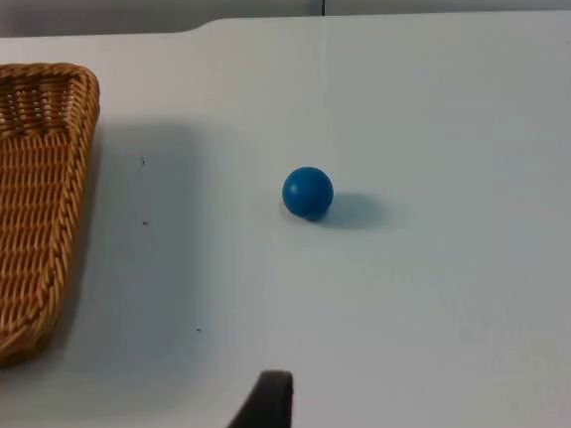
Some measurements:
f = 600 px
Quick check: the ball wider than 3 inches? Return a boolean. Answer: False
Camera distance of the ball (inches)? Round it. Say it as you would aloud. Answer: Eighteen inches.
